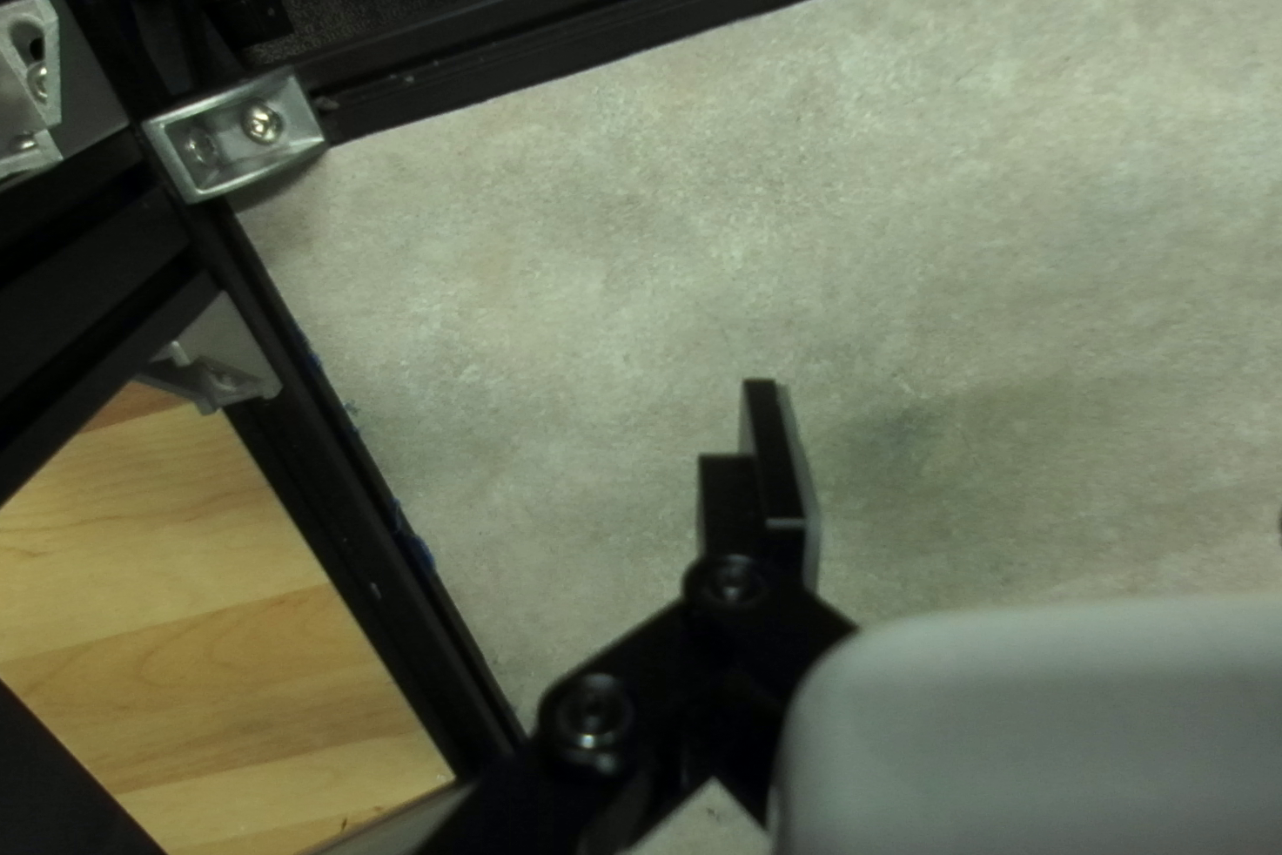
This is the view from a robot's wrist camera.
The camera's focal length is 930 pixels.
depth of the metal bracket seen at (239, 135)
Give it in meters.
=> 0.214
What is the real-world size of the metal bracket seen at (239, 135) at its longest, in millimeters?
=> 34
